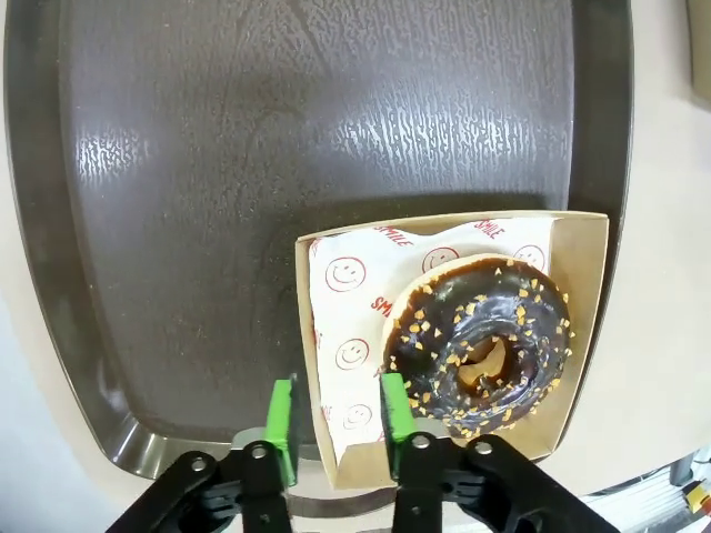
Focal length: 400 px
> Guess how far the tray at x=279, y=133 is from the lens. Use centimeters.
16 centimeters
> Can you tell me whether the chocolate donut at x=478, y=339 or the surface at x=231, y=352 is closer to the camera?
the chocolate donut at x=478, y=339
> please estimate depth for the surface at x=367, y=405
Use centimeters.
19 centimeters
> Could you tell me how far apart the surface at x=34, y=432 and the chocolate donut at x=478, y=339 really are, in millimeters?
323 millimeters
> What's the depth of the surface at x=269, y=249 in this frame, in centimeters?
18 centimeters
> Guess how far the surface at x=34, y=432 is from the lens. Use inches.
9 inches
